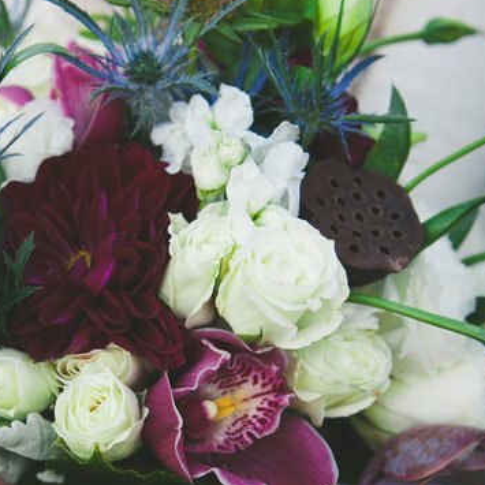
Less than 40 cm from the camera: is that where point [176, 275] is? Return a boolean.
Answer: false
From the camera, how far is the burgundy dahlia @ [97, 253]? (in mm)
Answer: 495
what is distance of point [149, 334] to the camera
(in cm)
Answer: 50.2
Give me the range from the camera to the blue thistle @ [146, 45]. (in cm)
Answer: 51.6
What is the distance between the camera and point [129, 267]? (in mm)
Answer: 495
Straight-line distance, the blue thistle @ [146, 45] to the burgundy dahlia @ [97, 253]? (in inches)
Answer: 4.0
